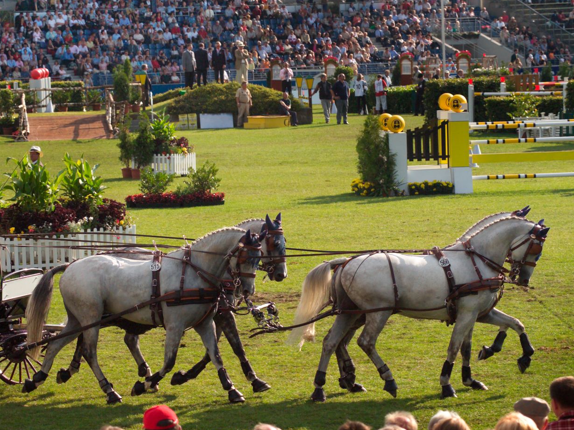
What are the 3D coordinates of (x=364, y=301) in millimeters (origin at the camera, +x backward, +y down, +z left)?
(-17723, 749, -670)

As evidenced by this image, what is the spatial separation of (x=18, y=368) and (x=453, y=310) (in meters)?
4.58

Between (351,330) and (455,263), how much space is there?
42.8 inches

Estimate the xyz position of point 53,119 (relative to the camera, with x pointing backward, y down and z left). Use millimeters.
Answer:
(-67029, -3150, 7659)

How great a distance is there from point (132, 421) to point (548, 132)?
41.7m

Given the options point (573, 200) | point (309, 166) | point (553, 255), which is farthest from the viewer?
point (309, 166)

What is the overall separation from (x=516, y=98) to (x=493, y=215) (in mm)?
41504

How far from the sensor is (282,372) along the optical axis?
64.3ft

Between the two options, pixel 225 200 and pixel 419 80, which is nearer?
pixel 225 200

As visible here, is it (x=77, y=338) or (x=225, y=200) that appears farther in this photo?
(x=225, y=200)

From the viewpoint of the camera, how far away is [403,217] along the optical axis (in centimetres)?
3528

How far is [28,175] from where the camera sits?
93.6ft

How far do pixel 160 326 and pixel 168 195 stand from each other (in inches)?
881

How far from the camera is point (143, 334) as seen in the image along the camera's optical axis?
2195cm

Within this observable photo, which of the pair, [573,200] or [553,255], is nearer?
[553,255]

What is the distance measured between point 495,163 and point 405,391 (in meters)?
32.0

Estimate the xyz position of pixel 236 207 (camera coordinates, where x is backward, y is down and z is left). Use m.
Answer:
(-38.99, -0.15, 0.96)

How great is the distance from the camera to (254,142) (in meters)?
60.4

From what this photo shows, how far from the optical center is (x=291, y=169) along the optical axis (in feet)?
164

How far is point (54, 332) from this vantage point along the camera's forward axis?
19514 mm

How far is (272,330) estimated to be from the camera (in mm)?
18485

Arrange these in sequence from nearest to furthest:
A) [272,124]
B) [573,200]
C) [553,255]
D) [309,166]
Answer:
[553,255]
[573,200]
[309,166]
[272,124]

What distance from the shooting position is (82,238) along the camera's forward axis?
98.2 feet
